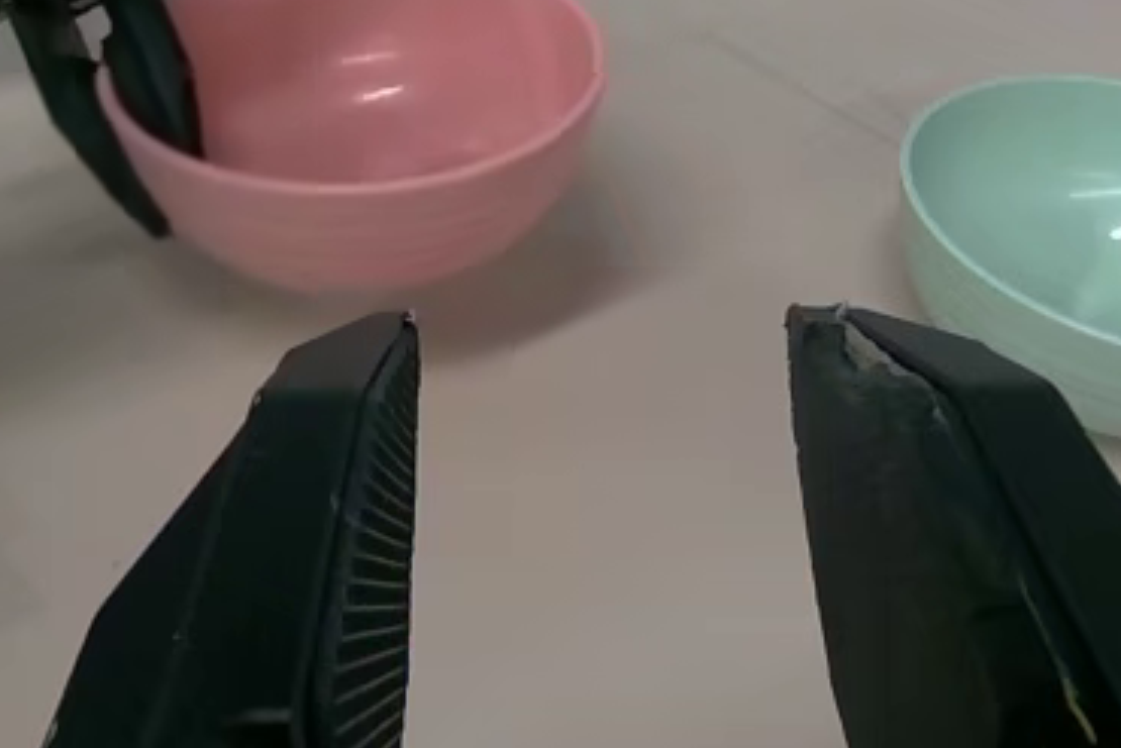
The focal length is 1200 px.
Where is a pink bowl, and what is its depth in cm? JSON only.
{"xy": [401, 95], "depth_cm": 37.9}
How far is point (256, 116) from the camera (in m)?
0.363
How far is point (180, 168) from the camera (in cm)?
29.6
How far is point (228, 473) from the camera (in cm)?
7.1
